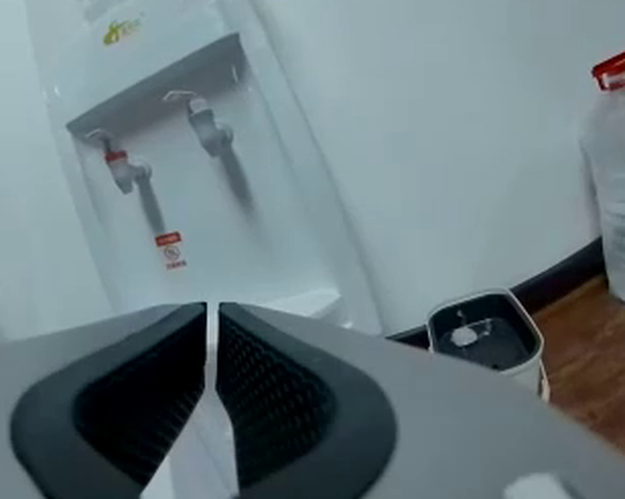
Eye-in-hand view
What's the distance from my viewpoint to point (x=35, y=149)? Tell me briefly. Maybe 17.9 inches.
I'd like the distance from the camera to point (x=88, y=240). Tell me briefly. That's 12.1 inches.
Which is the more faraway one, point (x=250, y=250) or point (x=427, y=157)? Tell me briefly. Looks like point (x=427, y=157).
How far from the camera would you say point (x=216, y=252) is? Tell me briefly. 13.3 inches or so.
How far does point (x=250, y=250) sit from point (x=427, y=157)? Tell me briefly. Around 20.0 inches, point to point.
